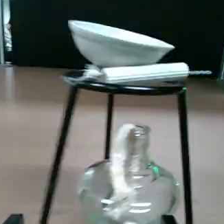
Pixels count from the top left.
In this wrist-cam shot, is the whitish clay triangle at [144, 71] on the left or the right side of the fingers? Hmm, right.
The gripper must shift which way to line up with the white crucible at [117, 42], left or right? Hmm, right.
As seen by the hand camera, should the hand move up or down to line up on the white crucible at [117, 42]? It's up.
